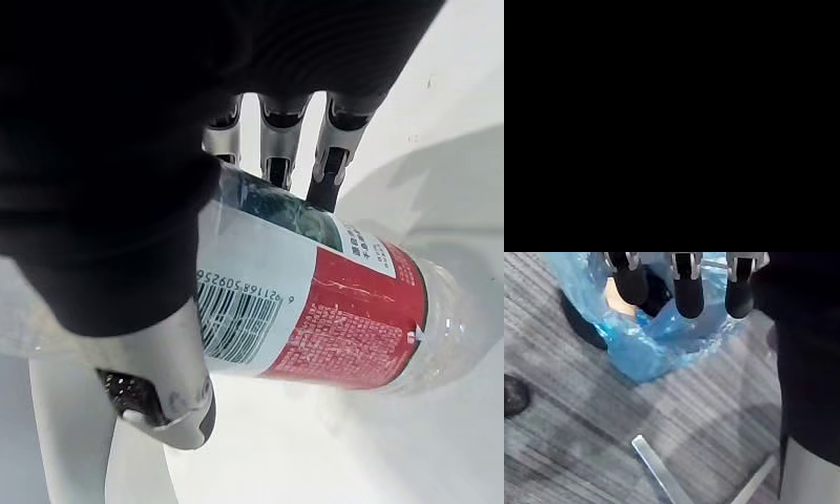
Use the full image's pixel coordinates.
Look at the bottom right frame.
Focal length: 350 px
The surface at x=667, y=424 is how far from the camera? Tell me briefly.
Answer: Along the camera's viewing axis, the surface at x=667, y=424 is 703 millimeters out.
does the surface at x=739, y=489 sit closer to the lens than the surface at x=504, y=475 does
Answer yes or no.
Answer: no
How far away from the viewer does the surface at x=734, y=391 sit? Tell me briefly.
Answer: The surface at x=734, y=391 appears at a camera distance of 737 millimeters.
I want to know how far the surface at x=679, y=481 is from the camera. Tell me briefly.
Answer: From the viewpoint of this photo, the surface at x=679, y=481 is 708 millimeters away.
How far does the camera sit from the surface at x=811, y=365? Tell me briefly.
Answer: The surface at x=811, y=365 sits 58 millimeters from the camera.
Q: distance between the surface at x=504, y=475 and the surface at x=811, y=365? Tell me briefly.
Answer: Going straight from the surface at x=504, y=475 to the surface at x=811, y=365 covers 671 millimeters.
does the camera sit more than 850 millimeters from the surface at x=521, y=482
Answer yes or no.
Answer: no
